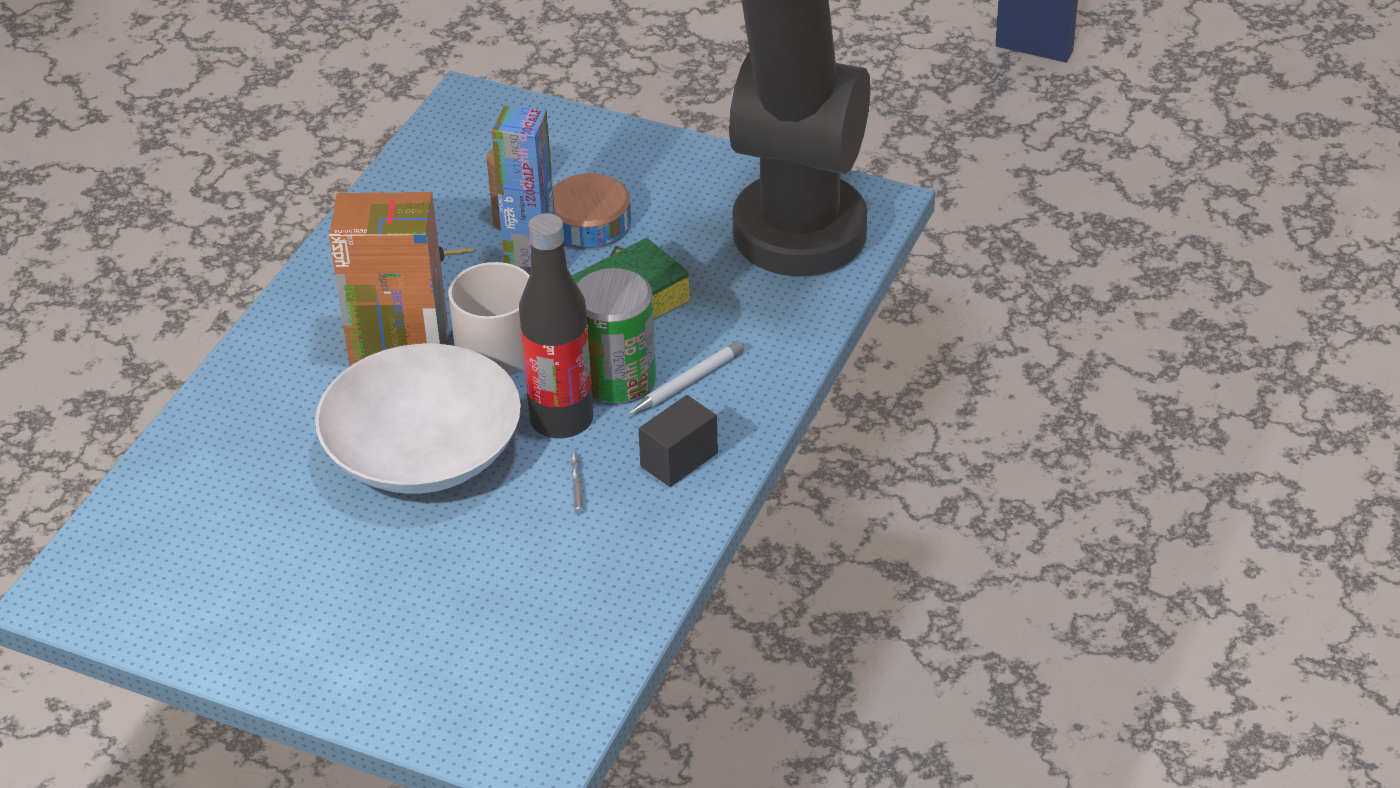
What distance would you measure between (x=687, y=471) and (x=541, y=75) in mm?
1655

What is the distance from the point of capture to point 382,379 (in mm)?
2378

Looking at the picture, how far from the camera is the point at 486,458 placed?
2267 millimetres

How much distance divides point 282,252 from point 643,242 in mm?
1188

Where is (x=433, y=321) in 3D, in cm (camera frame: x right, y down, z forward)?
(-25.0, -6.8, 239.5)

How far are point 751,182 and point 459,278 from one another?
369mm

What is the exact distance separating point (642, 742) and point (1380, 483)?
99.9 centimetres

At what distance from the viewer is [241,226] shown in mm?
3609

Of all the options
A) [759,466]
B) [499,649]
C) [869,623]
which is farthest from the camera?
[869,623]

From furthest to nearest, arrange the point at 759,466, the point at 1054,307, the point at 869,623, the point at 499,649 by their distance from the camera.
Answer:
the point at 1054,307 → the point at 869,623 → the point at 759,466 → the point at 499,649

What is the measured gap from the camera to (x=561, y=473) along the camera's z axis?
2.323m

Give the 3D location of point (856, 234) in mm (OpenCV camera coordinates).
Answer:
(154, -157, 2513)

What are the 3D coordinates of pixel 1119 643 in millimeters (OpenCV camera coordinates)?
(494, 294, 3003)

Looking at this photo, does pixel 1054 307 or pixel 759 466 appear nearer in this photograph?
pixel 759 466

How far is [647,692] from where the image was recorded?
2.149 m

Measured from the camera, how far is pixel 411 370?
2385 mm

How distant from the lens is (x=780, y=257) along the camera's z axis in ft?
8.201

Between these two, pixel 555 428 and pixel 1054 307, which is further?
pixel 1054 307

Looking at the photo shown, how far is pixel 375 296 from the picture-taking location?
2.374m

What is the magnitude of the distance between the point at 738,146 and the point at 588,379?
28.9 centimetres

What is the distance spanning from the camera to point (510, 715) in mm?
2116

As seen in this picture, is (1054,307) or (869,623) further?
(1054,307)

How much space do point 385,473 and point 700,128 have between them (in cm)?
153.0
